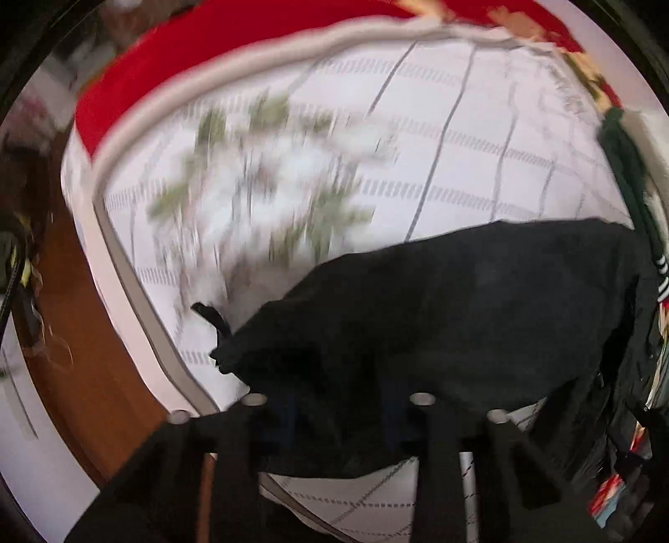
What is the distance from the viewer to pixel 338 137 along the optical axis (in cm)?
12.0

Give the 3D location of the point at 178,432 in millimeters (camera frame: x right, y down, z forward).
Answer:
(-45, 42, 55)

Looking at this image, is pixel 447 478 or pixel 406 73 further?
pixel 406 73

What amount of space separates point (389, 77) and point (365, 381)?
0.181 m

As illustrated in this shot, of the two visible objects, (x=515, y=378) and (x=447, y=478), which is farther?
(x=515, y=378)

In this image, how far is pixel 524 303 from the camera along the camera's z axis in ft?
0.358

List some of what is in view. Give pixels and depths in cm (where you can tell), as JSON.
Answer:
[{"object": "brown floor", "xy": [84, 334]}, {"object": "red blanket", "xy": [200, 50]}, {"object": "jacket", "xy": [439, 334], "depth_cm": 10.7}]

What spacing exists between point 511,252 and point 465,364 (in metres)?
0.064

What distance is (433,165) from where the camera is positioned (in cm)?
12.3

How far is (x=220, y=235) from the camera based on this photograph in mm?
120

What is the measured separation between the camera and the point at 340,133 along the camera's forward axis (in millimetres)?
119

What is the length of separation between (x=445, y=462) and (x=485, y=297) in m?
0.086

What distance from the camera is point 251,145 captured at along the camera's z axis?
0.392ft

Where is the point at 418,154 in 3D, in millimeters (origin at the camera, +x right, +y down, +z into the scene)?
(47, -72, 123)

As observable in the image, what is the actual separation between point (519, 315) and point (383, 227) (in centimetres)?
8.6

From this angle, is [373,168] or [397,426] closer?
[397,426]

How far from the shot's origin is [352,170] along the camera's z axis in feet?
0.388

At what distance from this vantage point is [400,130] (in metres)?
0.123
